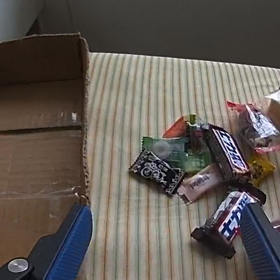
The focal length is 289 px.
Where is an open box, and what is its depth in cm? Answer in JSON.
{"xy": [22, 145], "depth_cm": 27.8}
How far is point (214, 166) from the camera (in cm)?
28.6
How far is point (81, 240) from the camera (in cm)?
10.2
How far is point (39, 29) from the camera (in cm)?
74.8
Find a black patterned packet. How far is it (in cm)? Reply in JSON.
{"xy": [156, 171], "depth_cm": 27.4}
